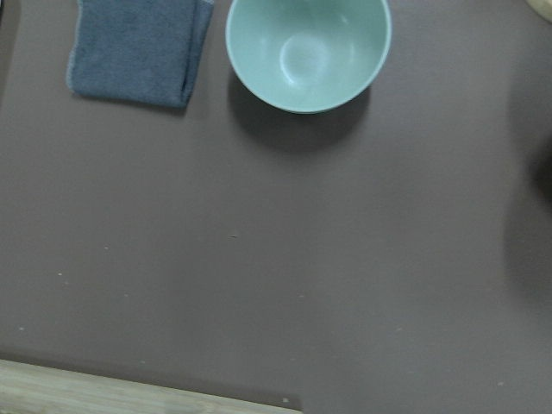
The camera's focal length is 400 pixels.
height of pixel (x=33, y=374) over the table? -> 1.6 centimetres
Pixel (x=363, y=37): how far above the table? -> 2.3 centimetres
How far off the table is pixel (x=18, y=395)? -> 1.7 centimetres
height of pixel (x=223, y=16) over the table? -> 0.0 centimetres
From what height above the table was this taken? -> 37.5 centimetres
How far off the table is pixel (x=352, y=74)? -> 2.2 centimetres
